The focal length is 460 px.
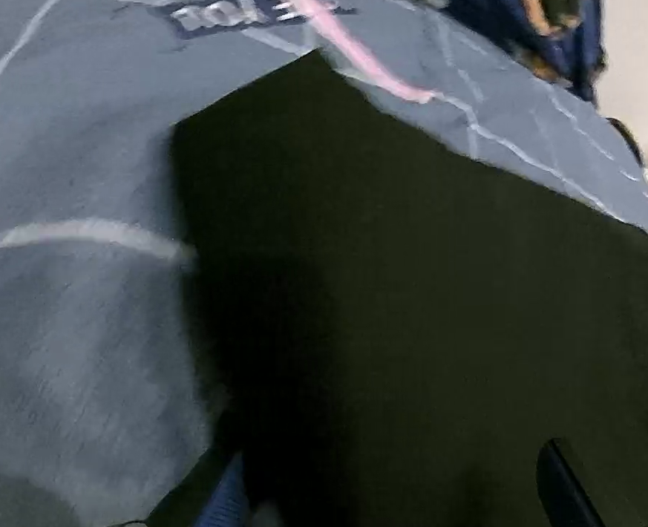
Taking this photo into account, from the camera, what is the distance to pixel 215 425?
0.111 m

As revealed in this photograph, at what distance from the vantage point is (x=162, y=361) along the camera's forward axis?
0.110 m

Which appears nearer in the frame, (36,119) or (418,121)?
(36,119)

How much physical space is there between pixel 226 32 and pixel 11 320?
5.74 inches

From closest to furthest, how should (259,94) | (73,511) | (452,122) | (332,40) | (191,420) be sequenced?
(73,511) → (191,420) → (259,94) → (332,40) → (452,122)

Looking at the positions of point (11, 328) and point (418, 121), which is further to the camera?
point (418, 121)

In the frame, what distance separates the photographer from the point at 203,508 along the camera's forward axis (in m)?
0.078

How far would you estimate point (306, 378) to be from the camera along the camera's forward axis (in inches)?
4.60

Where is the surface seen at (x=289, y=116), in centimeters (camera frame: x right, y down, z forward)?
(-1.2, -4.8, 14.6)

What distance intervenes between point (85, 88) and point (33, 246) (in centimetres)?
6.0

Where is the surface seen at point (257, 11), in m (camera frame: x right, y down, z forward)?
(-0.036, -0.123, 0.198)

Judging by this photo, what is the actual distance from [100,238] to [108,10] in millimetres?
104

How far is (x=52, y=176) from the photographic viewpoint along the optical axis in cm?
11.3

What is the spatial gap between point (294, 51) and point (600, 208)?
331mm

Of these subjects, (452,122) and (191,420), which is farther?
(452,122)

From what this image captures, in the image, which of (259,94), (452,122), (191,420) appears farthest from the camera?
(452,122)

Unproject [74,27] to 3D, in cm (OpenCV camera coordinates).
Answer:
(-9.7, -9.1, 13.7)

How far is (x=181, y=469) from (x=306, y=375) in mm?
41

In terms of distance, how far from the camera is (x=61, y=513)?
7.9cm

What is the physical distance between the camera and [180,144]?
0.459 feet

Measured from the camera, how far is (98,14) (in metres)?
0.145

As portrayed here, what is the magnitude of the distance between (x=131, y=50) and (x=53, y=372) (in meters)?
0.118

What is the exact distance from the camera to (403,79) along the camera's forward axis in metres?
0.245
